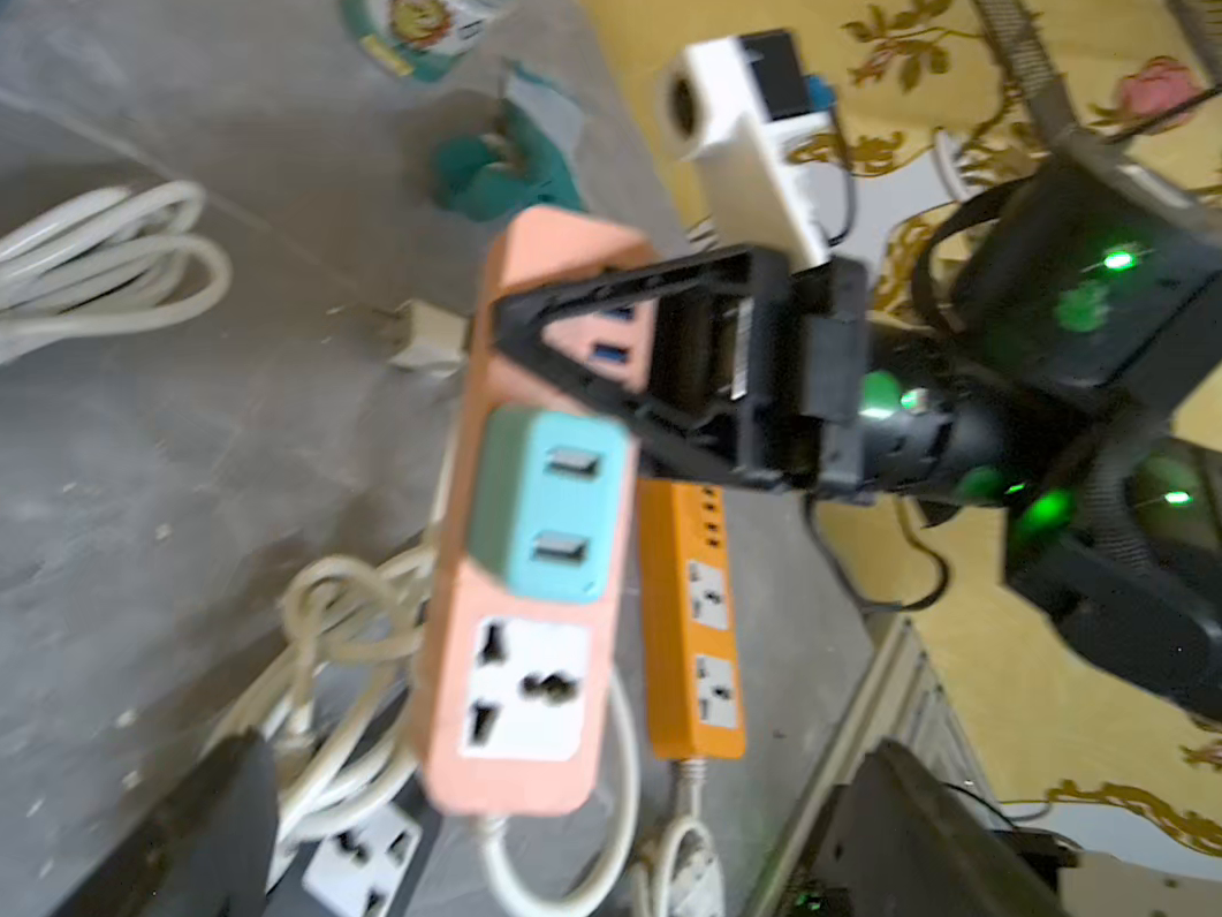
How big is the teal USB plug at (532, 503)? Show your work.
True size ≈ 3.9 cm
Opposite edges: (474, 494), (624, 519)
Size in the image = √((624 - 474)² + (519 - 494)²) = 152 px
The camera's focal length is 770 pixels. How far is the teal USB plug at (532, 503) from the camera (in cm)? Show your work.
Distance = focal length × true size / size in the image = 770 × 3.9 / 152 = 19.8 cm
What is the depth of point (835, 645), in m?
0.60
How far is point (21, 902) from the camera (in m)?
0.23
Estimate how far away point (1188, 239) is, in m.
0.20
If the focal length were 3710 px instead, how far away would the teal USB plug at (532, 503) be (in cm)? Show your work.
Distance = focal length × true size / size in the image = 3710 × 3.9 / 152 = 95.2 cm
